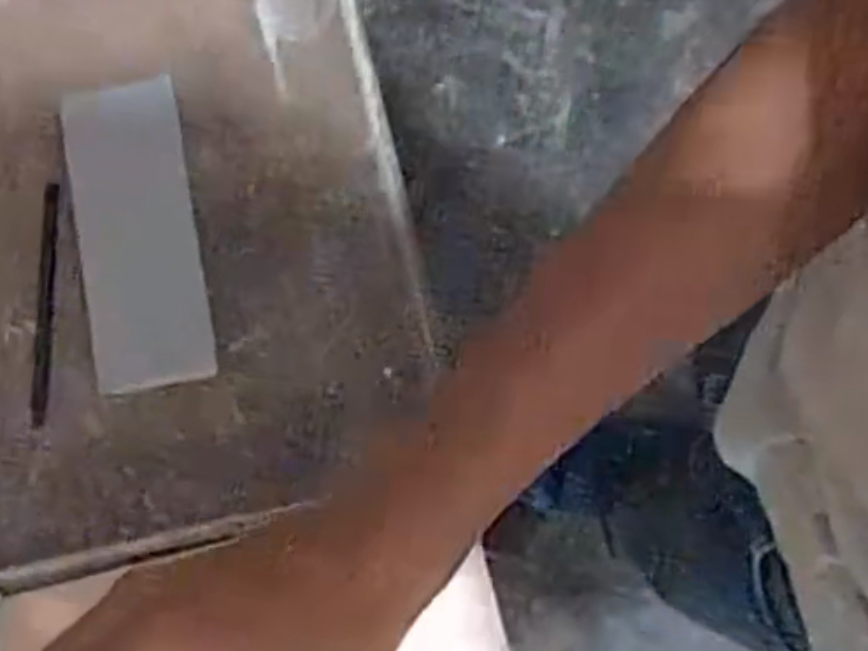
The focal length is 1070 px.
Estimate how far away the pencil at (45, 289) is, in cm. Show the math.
Opposite edges: (53, 181), (38, 428)
Physical span across the view ≈ 13.5 cm
Apparent span = √((53 - 38)² + (428 - 181)²) = 247 px
Depth = focal length × physical span / apparent span = 1070 × 13.5 / 247 = 58.5 cm
